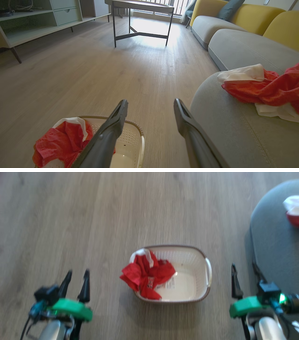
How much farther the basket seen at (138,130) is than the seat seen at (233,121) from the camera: 12.6 cm.
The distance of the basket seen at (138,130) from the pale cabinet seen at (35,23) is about 164.7 cm.
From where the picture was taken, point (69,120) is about 39.9 cm away.
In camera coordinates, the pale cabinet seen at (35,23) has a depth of 119.2 cm.
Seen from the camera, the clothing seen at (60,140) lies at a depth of 36.8 cm.
